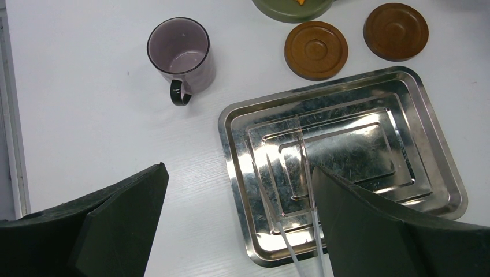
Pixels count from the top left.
**Question:** Left or right of the claw is the tray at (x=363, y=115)?
[1] left
[2] right
**Answer:** 2

**Question:** The mauve mug, left or right of the fingertips, and how much?
[1] left: 110 millimetres
[2] right: 110 millimetres
**Answer:** 1

**Question:** Determine the left-right offset of the brown coaster at (x=315, y=48) from the fingertips.
[1] right: 118 millimetres
[2] left: 118 millimetres
**Answer:** 1

**Question:** How deep is the mauve mug relative to the fingertips, in the gripper's pointing direction?
[1] 290 millimetres
[2] 561 millimetres
[3] 1085 millimetres
**Answer:** 1

**Question:** how much further does the gripper need to advance to be level with the tray
[1] 106 millimetres
[2] 52 millimetres
[3] 215 millimetres
**Answer:** 3

**Question:** Determine if the end effector, advanced 180 millimetres along its pointing direction, would still be short of the brown coaster at (x=315, y=48).
[1] No
[2] Yes
**Answer:** 2

